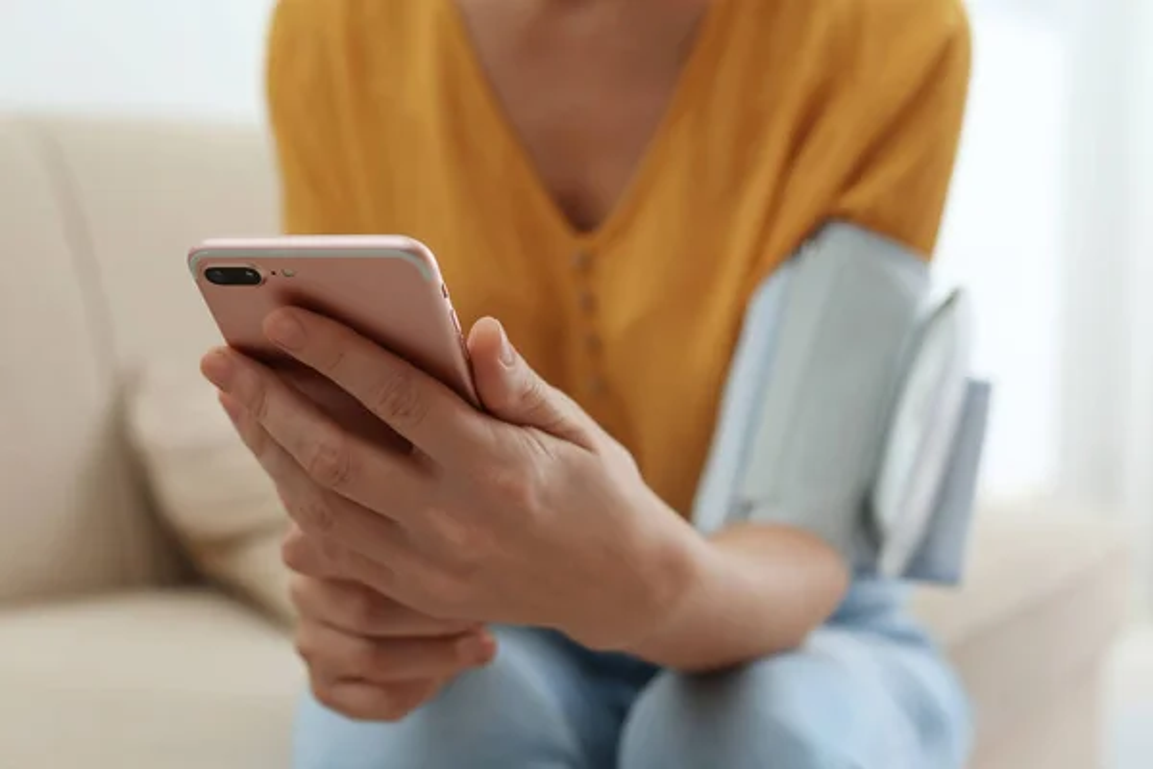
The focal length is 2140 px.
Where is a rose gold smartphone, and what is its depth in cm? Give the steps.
Position in the image: (335, 291)
Endpoints: (189, 264), (458, 322)
Size in the image = √((458 - 189)² + (322 - 264)²) = 275 px
True size ≈ 8.3 cm
Depth = focal length · true size / size in the image = 2140 · 8.3 / 275 = 64.6 cm
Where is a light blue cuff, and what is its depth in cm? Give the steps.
Position in the image: (833, 406)
Endpoints: (825, 229), (859, 571)
Size in the image = √((859 - 825)² + (571 - 229)²) = 344 px
True size ≈ 13.6 cm
Depth = focal length · true size / size in the image = 2140 · 13.6 / 344 = 84.6 cm
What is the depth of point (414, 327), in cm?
64.0
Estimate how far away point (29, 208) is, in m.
1.23
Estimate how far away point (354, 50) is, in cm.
93.2
